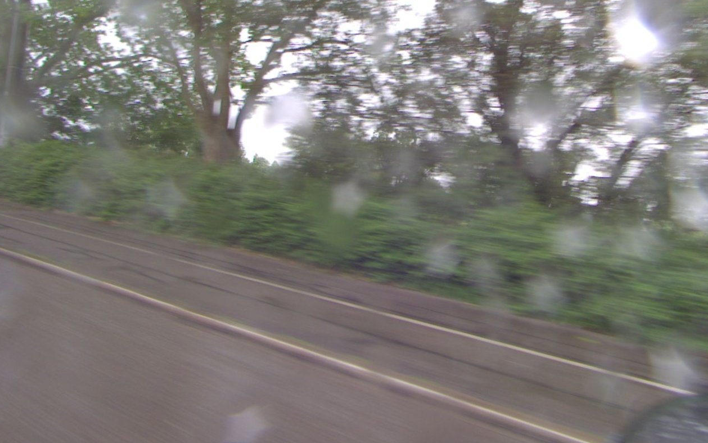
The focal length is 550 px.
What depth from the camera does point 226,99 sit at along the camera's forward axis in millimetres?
16057

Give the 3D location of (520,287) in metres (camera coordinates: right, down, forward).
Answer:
(2.54, 0.97, 8.25)

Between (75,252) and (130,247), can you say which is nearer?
(75,252)

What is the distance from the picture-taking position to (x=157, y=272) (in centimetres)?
840

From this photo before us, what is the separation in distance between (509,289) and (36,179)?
529 inches

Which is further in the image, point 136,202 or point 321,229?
point 136,202

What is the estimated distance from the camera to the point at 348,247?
996 cm

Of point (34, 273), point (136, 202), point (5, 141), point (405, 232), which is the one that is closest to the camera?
point (34, 273)

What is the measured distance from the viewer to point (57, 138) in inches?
828

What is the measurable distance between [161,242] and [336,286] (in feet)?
14.4

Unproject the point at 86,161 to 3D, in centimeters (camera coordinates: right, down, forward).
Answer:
(-696, -153, 1536)

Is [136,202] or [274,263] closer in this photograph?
[274,263]

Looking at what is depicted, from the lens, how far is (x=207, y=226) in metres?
12.2

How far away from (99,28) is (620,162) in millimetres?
24123

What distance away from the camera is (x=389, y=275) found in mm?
9458

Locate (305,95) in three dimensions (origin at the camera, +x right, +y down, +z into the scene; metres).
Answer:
(-1.05, -2.72, 12.55)

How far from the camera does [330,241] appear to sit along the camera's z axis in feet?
33.0

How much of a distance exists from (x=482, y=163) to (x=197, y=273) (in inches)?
201

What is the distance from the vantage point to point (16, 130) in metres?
19.4

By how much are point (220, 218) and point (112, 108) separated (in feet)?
27.4

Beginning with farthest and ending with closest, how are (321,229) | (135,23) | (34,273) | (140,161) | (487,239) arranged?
(140,161) > (135,23) > (321,229) > (487,239) > (34,273)

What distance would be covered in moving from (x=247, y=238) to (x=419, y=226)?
3.99 meters

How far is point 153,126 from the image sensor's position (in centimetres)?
2085
